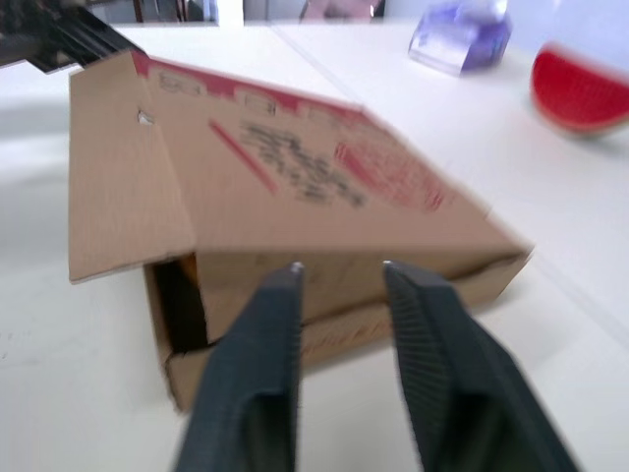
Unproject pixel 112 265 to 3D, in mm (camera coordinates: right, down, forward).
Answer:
(-56, 7, 105)

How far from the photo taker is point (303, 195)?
162mm

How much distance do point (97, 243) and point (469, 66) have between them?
0.559m

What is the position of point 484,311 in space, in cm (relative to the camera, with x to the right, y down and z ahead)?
(9.8, 4.2, 22.4)

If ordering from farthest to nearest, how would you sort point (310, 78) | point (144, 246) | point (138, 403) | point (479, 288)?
point (310, 78) → point (479, 288) → point (138, 403) → point (144, 246)

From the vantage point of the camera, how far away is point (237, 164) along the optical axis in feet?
0.525

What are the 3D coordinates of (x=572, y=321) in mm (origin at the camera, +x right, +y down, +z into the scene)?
(151, 48, 225)

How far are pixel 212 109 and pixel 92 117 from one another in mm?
55

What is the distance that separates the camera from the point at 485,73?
1.823 feet

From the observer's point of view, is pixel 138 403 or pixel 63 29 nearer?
pixel 138 403

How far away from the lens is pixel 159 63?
217 mm

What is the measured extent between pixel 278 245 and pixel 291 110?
0.143 m

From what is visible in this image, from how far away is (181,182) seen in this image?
5.19 inches

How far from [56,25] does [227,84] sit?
11.4cm

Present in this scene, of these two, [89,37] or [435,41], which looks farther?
[435,41]

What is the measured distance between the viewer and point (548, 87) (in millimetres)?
426

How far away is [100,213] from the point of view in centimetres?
12.1

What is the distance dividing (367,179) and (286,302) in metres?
0.139

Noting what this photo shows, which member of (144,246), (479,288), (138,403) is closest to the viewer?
(144,246)

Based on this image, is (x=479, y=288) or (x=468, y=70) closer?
(x=479, y=288)

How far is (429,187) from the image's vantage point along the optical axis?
226 millimetres

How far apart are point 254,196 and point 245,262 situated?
3.4cm

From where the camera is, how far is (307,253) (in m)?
0.131
